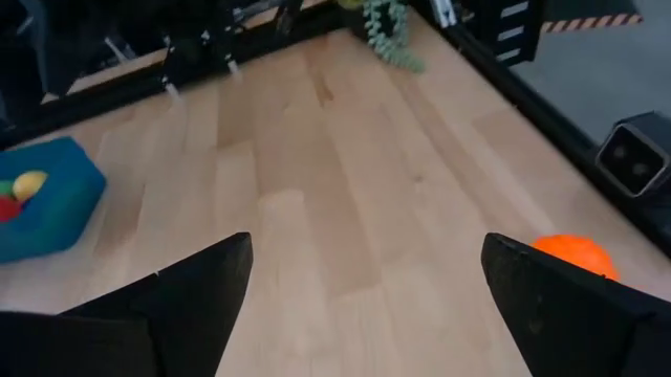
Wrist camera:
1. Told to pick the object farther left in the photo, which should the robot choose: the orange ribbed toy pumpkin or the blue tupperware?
the blue tupperware
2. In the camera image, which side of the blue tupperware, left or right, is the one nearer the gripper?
right
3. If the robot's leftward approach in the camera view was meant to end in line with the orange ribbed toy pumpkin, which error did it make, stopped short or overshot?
overshot
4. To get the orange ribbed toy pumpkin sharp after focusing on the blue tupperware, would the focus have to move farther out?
no
